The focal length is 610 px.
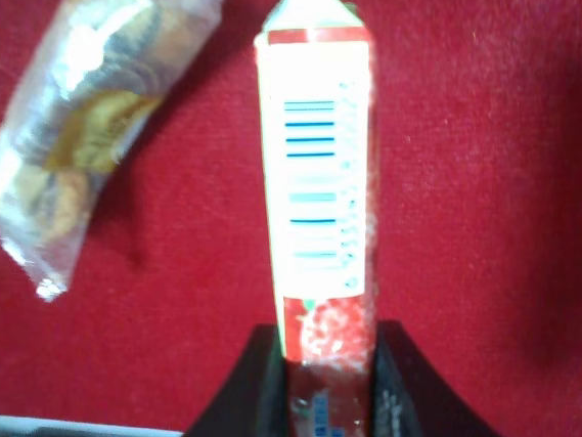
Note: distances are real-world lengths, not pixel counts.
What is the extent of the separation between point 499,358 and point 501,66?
11.7cm

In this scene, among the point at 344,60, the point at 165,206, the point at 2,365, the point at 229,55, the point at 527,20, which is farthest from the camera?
the point at 2,365

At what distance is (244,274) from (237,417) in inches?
6.94

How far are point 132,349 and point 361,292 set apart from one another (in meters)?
0.211

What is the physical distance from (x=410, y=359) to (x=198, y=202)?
0.531 ft

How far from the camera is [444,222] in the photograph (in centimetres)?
22.8

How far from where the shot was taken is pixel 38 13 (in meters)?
0.221

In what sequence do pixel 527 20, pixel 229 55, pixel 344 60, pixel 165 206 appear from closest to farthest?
1. pixel 344 60
2. pixel 527 20
3. pixel 229 55
4. pixel 165 206

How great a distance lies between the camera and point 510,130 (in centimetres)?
20.9

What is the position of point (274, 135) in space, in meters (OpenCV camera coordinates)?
(-0.002, -0.011, 0.083)

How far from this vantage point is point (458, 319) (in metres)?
0.244

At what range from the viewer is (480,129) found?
211mm

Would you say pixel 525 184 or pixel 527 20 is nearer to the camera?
pixel 527 20

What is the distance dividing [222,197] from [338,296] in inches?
6.01

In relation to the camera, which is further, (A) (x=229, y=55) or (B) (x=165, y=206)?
(B) (x=165, y=206)

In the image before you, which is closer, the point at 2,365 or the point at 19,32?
the point at 19,32

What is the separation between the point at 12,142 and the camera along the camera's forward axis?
0.203 metres

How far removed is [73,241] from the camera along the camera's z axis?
0.233 m

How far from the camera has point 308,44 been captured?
0.256 ft

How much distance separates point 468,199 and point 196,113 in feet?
0.341

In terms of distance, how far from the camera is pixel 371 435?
104 millimetres

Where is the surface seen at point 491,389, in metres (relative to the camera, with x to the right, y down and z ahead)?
(0.083, 0.070, 0.255)

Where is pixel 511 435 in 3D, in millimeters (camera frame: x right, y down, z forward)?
(94, 92, 263)
